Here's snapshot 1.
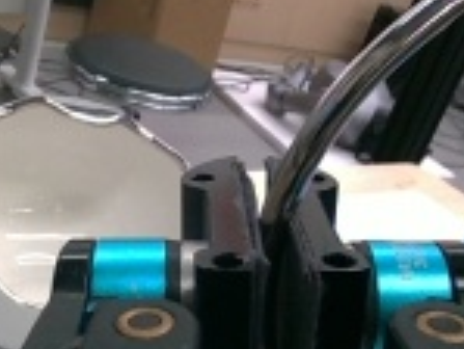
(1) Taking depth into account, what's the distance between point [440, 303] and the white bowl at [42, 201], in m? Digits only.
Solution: 0.31
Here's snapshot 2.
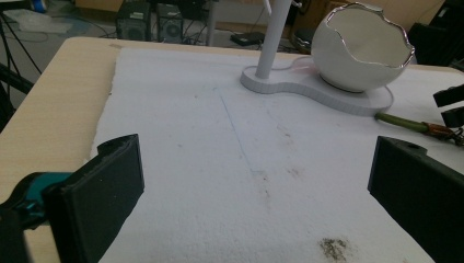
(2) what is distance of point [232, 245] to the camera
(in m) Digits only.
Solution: 0.17
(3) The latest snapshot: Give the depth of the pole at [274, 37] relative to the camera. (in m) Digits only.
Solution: 0.30
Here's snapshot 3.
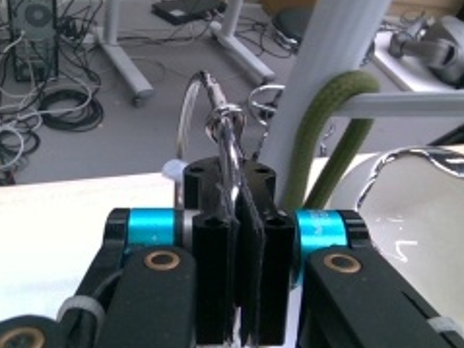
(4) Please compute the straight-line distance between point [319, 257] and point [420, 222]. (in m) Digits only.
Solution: 0.29
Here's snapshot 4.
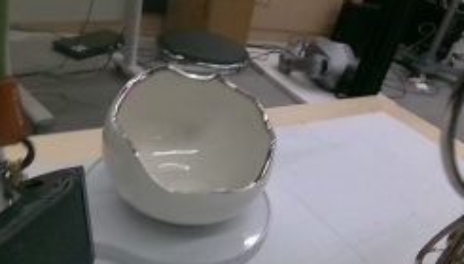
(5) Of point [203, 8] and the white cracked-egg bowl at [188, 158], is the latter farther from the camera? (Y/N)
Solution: N
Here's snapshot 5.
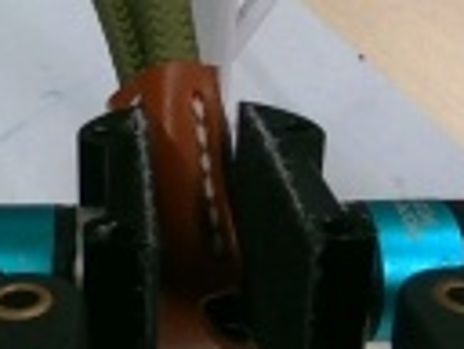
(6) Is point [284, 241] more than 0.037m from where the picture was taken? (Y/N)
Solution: Y
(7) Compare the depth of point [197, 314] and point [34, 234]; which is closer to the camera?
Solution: point [34, 234]
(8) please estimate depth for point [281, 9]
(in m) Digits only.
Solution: 0.36
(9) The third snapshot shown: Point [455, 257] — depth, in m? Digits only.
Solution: 0.32
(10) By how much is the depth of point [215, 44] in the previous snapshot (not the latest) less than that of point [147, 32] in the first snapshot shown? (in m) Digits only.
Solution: 0.84
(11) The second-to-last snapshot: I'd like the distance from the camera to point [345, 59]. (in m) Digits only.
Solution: 2.44
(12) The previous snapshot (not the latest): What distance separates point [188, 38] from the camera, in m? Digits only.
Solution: 1.43
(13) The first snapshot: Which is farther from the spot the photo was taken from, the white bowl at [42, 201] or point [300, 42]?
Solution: point [300, 42]
